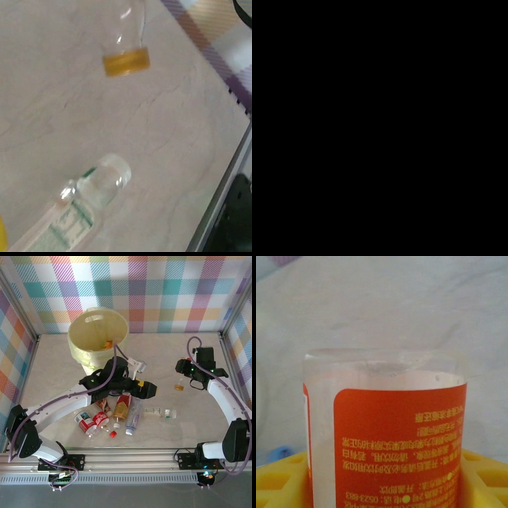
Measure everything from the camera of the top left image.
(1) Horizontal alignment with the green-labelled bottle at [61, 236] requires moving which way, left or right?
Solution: left
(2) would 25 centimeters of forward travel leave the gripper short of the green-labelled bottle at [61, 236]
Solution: No.
